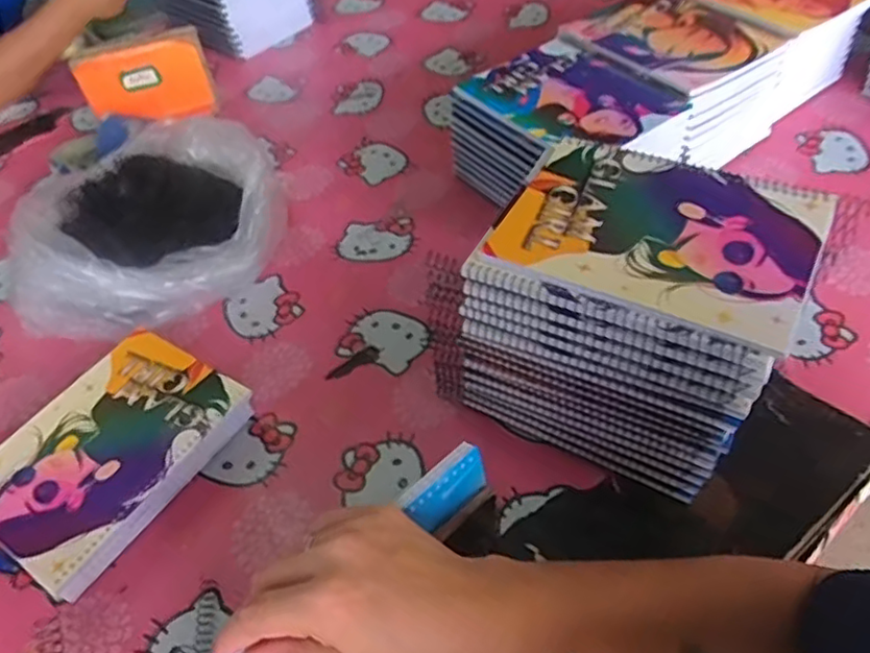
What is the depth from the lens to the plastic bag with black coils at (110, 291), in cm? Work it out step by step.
Edge pixels: (6, 295), (278, 171)
Actual size across the line of sight ≈ 31.2 cm
Apparent size = sqrt((278 - 6)^2 + (295 - 171)^2) = 299 px
Focal length ≈ 680 px
Distance from the camera = focal length * actual size / apparent size = 680 * 31.2 / 299 = 71.0 cm
